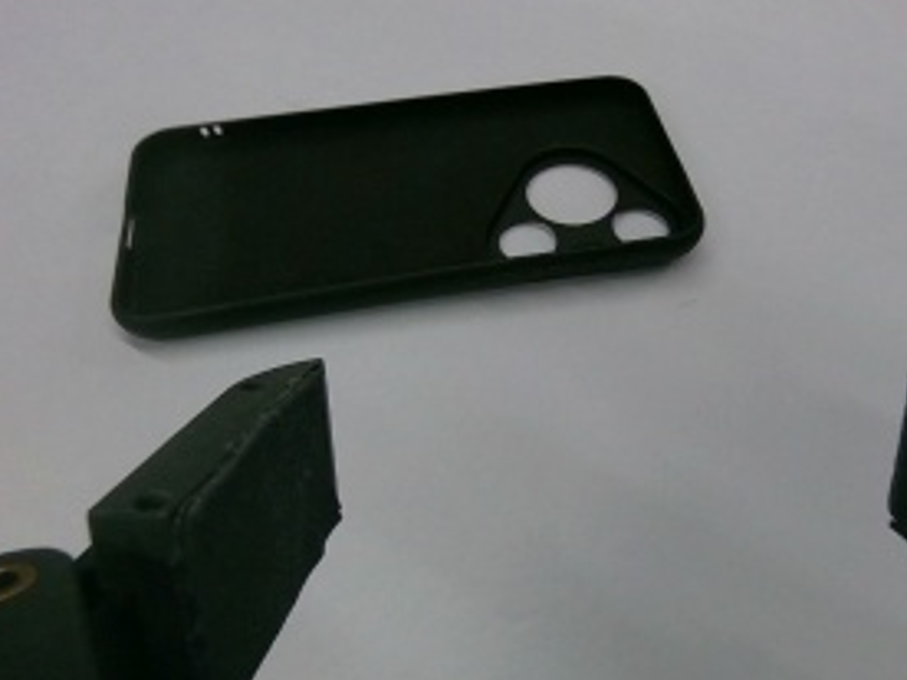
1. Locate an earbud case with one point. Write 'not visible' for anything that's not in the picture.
not visible
2. Give the depth of the case at (399, 205) relative to the camera. Write numbers in words. Write 'not visible' for anything that's not in the picture.
Twenty-two centimetres.
